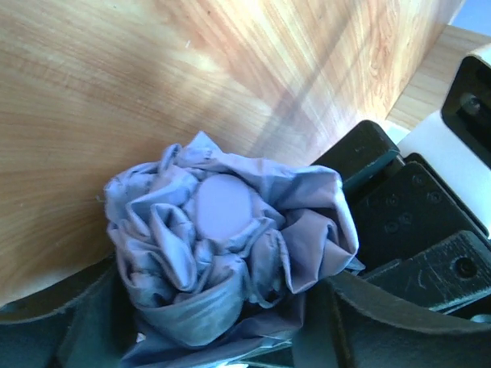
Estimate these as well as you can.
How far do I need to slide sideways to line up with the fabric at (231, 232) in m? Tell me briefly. Something like 0.006 meters to the right.
